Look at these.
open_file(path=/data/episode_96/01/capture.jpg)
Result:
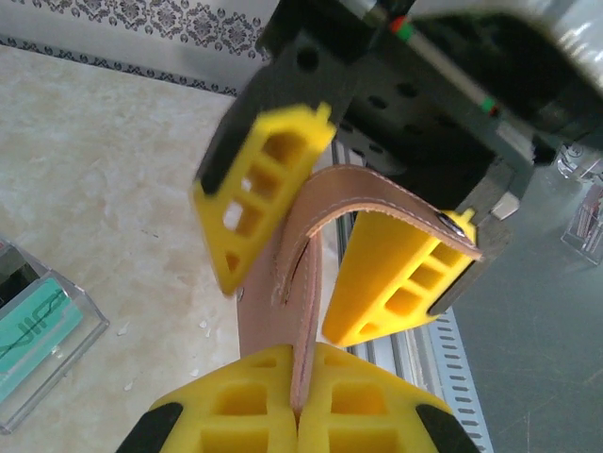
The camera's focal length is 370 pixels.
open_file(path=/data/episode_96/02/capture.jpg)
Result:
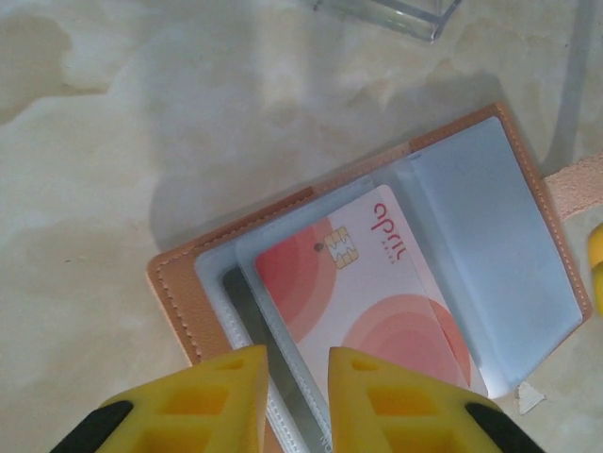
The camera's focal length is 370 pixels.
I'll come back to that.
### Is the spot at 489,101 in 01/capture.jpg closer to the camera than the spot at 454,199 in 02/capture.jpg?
yes

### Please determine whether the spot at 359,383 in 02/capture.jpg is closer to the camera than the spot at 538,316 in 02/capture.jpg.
yes

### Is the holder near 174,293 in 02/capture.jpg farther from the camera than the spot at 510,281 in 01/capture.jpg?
no

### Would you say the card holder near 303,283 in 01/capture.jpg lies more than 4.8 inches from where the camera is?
no

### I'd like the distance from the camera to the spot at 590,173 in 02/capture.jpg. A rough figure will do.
approximately 7 inches

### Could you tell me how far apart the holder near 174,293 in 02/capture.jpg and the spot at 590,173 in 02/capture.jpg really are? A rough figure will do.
approximately 8 inches

